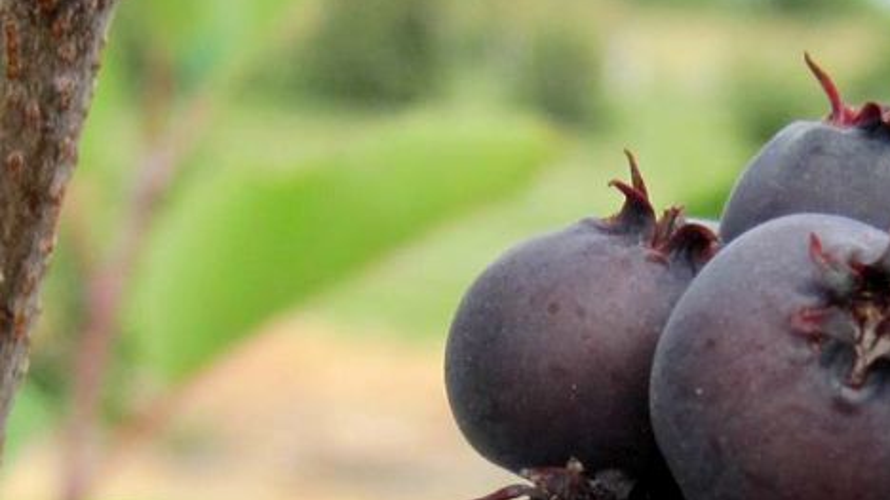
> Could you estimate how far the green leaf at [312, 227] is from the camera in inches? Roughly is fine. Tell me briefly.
The depth is 9 in.
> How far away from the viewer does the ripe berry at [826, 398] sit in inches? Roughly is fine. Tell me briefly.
Approximately 4 in.
